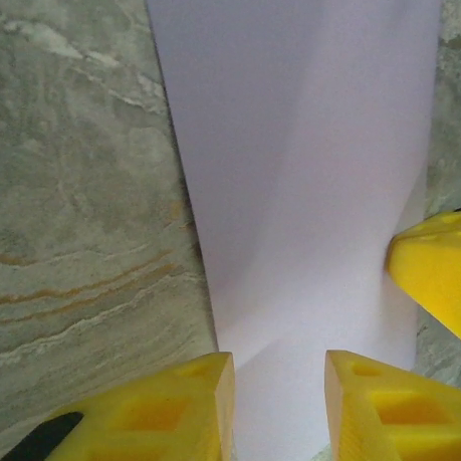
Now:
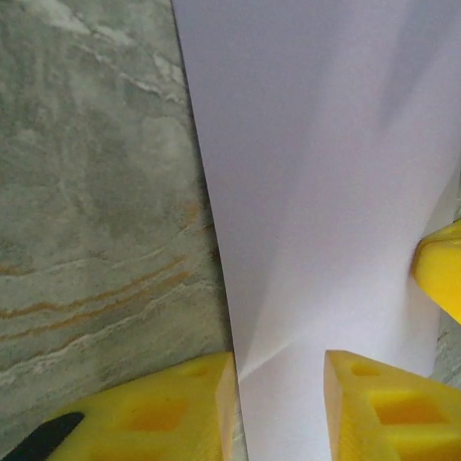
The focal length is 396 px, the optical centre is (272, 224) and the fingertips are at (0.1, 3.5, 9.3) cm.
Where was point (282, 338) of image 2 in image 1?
[266, 333]
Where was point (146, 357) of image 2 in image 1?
[137, 341]
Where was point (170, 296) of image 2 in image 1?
[157, 286]
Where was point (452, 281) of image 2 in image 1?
[422, 274]
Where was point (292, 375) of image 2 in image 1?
[277, 369]
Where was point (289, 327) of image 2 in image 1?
[272, 322]
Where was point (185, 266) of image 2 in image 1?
[170, 259]
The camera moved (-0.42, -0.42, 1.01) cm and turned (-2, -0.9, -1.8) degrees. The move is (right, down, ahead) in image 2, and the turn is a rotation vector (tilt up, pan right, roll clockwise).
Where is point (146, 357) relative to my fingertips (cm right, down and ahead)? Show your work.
Same point in image 1: (137, 341)
Lens distortion: small
Corrected for the turn = (137, 341) rotated by (2, 0.9, 1.8) degrees = (142, 321)
Disparity in y = 321 − 357 = -36 px
Pixels from centre = 321 − 224 = 97 px
Depth = (focal length × move down − pixels from centre × move ahead) ÷ disparity = (396 × (-0.42) − 97 × 1.01) ÷ (-36) = (-166.32 − 97.97) ÷ (-36) = -264.29 ÷ (-36) = 7.3 cm
Right of the camera = (x − centre x) × depth ÷ focal length = (146 − 272) × 7.3 ÷ 396 = -2.3 cm
Down from the camera = (y − centre y) × depth ÷ focal length = (357 − 224) × 7.3 ÷ 396 = 2.5 cm
From the fingertips = (right, down, depth) − fingertips = (-2.3, 2.5, 7.3) − (0.1, 3.5, 9.3) = (-2.4, -1.0, -2.0) cm
Would closing now pinch that exact spot? maybe
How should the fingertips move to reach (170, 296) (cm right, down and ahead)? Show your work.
Same point in image 1: (157, 286)
Lens distortion: small
Corrected for the turn = (157, 286) rotated by (2, 0.9, 1.8) degrees = (163, 268)
Disparity in y = 268 − 296 = -28 px
Pixels from centre = 268 − 224 = 44 px
Depth = (focal length × move down − pixels from centre × move ahead) ÷ disparity = (396 × (-0.42) − 44 × 1.01) ÷ (-28) = (-166.32 − 44.44) ÷ (-28) = -210.76 ÷ (-28) = 7.5 cm
Right of the camera = (x − centre x) × depth ÷ focal length = (170 − 272) × 7.5 ÷ 396 = -1.9 cm
Down from the camera = (y − centre y) × depth ÷ focal length = (296 − 224) × 7.5 ÷ 396 = 1.4 cm
From the fingertips = (right, down, depth) − fingertips = (-1.9, 1.4, 7.5) − (0.1, 3.5, 9.3) = (-2.0, -2.1, -1.8) cm
Would closing now pinch that exact spot? no
